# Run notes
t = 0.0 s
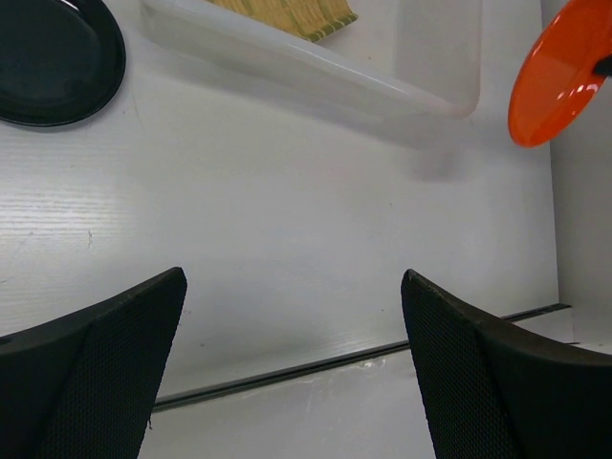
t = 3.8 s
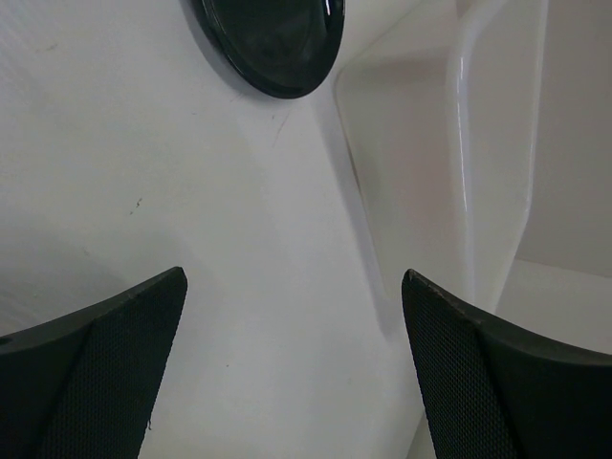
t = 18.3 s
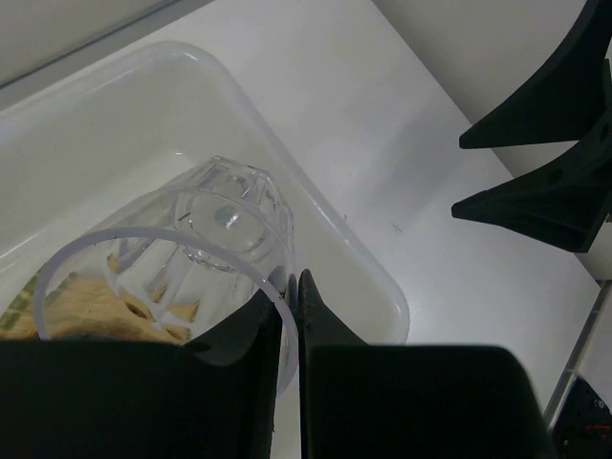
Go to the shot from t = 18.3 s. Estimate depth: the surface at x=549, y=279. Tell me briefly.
It's 56.6 cm away.

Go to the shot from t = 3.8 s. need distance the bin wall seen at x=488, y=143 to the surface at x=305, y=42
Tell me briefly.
Somewhere around 39.3 cm.

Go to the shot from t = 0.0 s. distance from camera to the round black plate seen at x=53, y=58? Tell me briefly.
Close to 34.0 cm.

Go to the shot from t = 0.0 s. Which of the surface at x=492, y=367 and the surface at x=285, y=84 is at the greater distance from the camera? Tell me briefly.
The farther one is the surface at x=285, y=84.

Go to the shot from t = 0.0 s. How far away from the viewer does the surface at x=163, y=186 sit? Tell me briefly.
I'd estimate 38.9 cm.

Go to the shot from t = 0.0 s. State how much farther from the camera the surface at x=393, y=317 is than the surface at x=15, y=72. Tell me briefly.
The surface at x=393, y=317 is 20.0 cm farther back.

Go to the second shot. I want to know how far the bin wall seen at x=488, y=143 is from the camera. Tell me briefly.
Close to 56.6 cm.

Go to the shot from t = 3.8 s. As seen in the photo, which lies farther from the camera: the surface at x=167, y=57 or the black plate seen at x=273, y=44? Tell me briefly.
Looks like the black plate seen at x=273, y=44.

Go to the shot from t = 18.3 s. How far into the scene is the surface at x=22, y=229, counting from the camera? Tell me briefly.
About 32.2 cm from the camera.

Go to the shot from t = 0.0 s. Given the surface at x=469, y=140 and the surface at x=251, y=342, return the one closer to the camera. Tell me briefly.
The surface at x=251, y=342, by the look of it.

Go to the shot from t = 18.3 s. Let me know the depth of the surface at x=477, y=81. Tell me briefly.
54.5 cm, roughly.

